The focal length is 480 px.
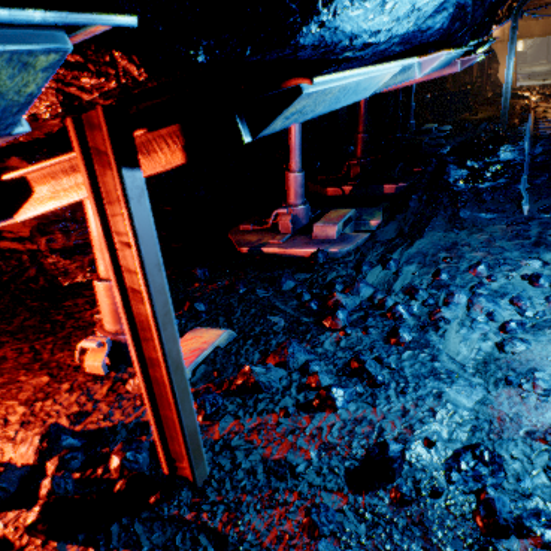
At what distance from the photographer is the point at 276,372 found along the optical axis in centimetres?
361

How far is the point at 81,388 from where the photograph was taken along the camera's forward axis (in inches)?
153

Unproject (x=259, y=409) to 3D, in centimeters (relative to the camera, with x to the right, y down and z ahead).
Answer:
(-9, 92, 331)

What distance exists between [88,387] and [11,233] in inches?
111

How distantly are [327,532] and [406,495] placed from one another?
0.45 meters

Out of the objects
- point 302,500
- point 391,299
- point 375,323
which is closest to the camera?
point 302,500

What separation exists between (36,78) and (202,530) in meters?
2.23

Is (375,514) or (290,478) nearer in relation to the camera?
(375,514)

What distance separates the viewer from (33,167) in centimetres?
251

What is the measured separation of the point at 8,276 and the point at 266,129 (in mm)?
4684

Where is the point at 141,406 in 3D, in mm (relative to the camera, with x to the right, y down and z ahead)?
(-897, 919, 3535)

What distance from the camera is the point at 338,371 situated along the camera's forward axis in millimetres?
3603

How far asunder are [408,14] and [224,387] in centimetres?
269

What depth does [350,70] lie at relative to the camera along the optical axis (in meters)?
2.00

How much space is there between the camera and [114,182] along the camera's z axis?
208 centimetres

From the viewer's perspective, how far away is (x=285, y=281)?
529cm

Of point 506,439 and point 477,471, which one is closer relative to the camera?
point 477,471

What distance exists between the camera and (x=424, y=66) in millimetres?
4554

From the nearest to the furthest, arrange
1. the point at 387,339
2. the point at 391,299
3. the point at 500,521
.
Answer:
the point at 500,521 → the point at 387,339 → the point at 391,299

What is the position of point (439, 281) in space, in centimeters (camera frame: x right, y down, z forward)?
(179, 7, 492)

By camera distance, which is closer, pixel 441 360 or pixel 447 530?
pixel 447 530

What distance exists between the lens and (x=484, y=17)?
614 centimetres

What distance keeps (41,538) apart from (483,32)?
1010 cm
